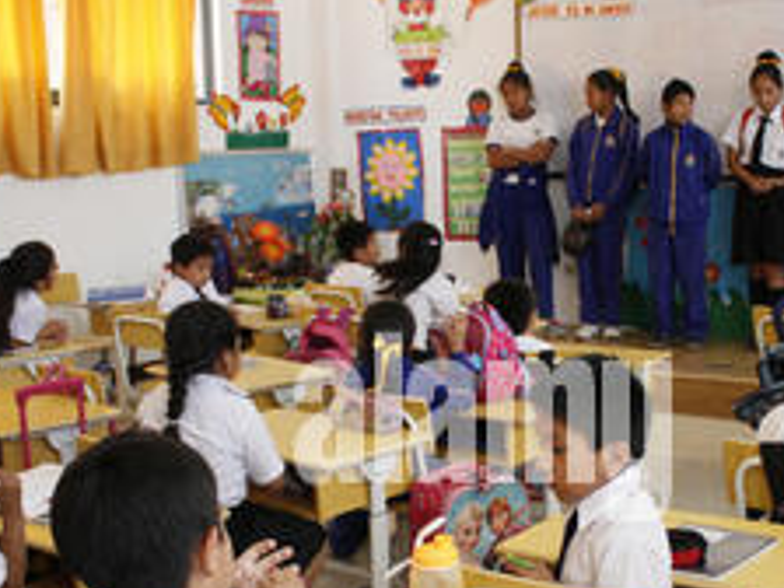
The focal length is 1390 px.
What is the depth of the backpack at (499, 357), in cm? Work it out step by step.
Endpoints: (479, 301), (507, 399)
Actual span ~ 35.3 cm
Span in pixels = sqrt((507 - 479)**2 + (399 - 301)**2) = 102 px
Distance = focal length * actual span / span in pixels = 1390 * 35.3 / 102 = 481.0 cm
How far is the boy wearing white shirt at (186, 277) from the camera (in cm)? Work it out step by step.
Endpoints: (191, 229), (190, 302)
Actual span ~ 33.0 cm
Span in pixels = sqrt((191 - 190)**2 + (302 - 229)**2) = 73 px
Distance = focal length * actual span / span in pixels = 1390 * 33.0 / 73 = 628.4 cm
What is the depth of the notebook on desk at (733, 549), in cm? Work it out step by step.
Endpoints: (681, 529), (775, 540)
Actual span ~ 19.5 cm
Span in pixels = sqrt((775 - 681)**2 + (540 - 529)**2) = 95 px
Distance = focal length * actual span / span in pixels = 1390 * 19.5 / 95 = 285.3 cm
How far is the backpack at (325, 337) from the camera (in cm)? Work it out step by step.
Endpoints: (295, 348), (354, 348)
Actual span ~ 23.5 cm
Span in pixels = 354 - 295 = 59 px
Distance = focal length * actual span / span in pixels = 1390 * 23.5 / 59 = 553.6 cm
